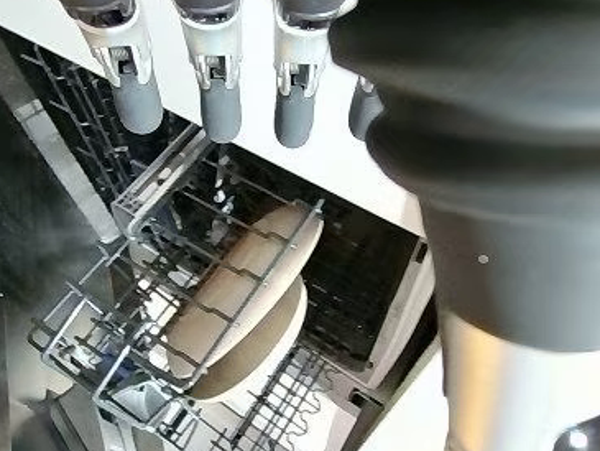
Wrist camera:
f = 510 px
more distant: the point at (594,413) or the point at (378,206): The point at (378,206)
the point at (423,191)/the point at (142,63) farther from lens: The point at (142,63)
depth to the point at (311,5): 12.4 cm
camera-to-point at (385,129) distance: 6.8 cm
